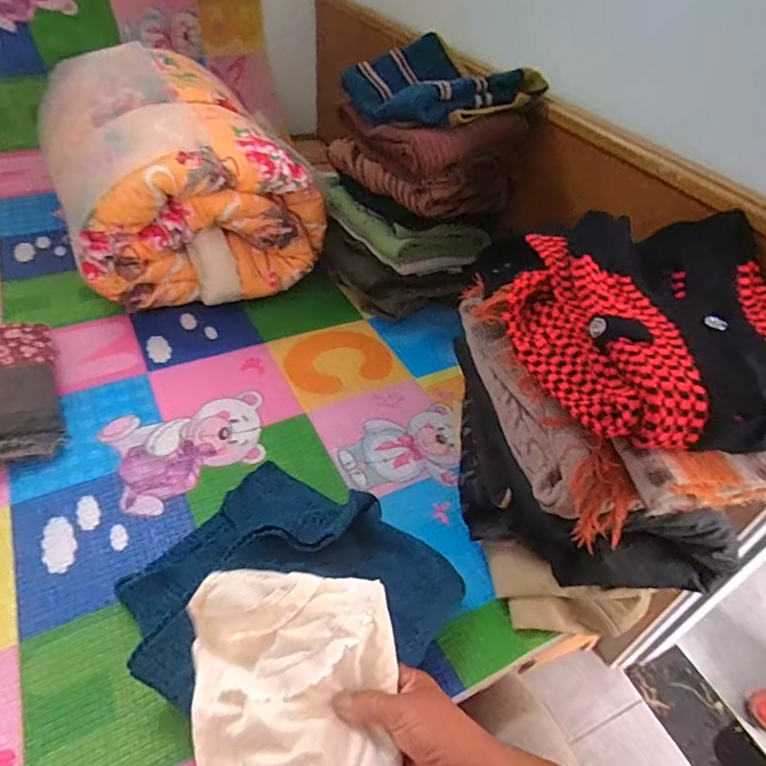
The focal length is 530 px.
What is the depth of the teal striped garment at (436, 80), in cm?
87.3
